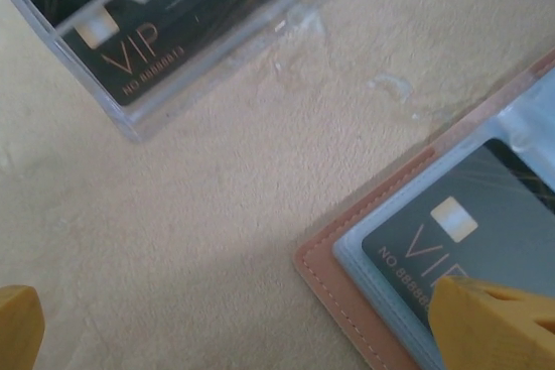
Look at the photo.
**If you average the pixel positions of the dark card at pixel <138, 56> and the pocketed card at pixel <475, 218>, is the result to the left or right of the pocketed card at pixel <475, 218>?
Options: right | left**
left

**In image pixel coordinates, with x growing rightward, does the pocketed card at pixel <475, 218> have a larger x value than the dark card at pixel <138, 56>?
Options: yes | no**
yes

